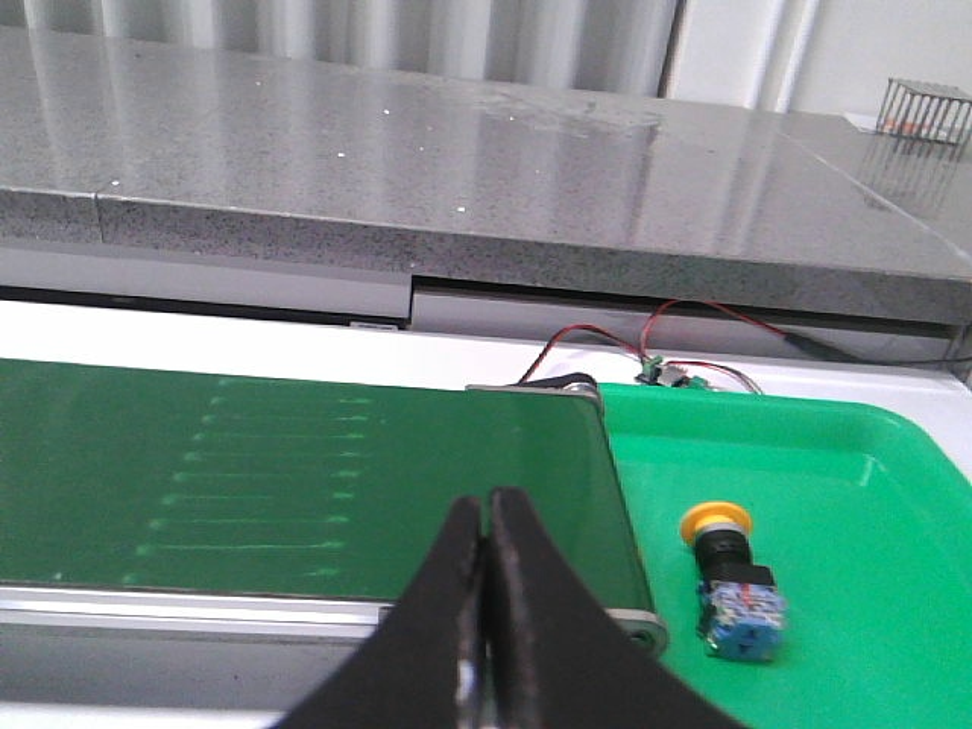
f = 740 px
Tell me whether the green tray near (858, 504) is left or right of the end effector.
Answer: right
Forward distance along the tool axis, fingertips to the green tray near (858, 504)? Use centimetres. A rough figure will do. Just the number.
Answer: 30
